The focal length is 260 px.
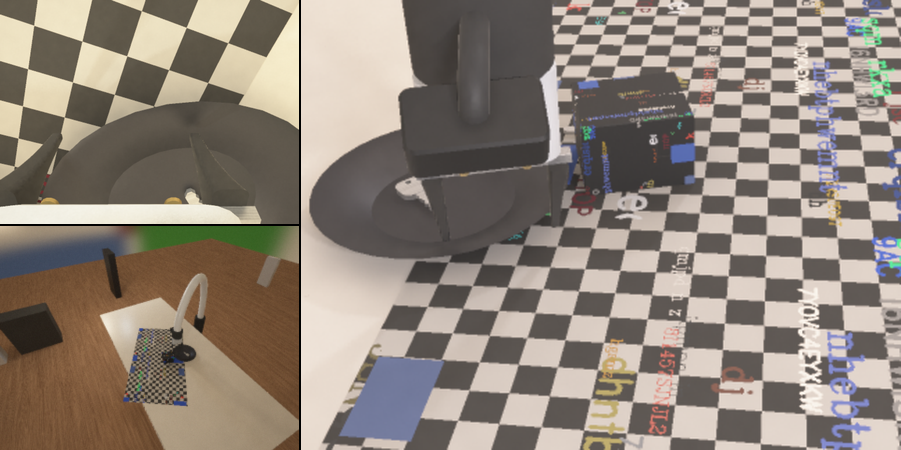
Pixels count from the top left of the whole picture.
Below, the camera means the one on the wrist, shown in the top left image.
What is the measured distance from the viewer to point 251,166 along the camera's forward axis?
146mm

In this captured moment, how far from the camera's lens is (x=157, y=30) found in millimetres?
112

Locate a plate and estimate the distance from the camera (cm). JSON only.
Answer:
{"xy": [166, 162], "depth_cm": 14.4}

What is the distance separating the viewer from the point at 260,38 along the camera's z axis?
11.5 centimetres

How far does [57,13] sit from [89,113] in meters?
0.05

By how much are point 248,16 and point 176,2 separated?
32 mm

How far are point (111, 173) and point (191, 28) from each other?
0.277 ft

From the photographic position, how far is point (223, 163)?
14.6 centimetres

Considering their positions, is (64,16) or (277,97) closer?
(64,16)

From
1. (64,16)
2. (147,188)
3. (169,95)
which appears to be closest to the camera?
(64,16)

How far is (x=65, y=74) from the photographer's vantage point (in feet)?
0.40

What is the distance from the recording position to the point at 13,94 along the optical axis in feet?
0.41

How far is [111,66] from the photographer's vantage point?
0.391 ft

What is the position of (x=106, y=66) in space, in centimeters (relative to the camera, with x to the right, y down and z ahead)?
(-1.9, -2.1, 11.9)

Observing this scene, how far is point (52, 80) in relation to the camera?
0.12 metres

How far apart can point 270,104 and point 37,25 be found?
115mm

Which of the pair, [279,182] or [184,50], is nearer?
[184,50]

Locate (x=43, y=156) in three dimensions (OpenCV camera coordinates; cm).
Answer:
(-4.2, 1.7, 10.2)
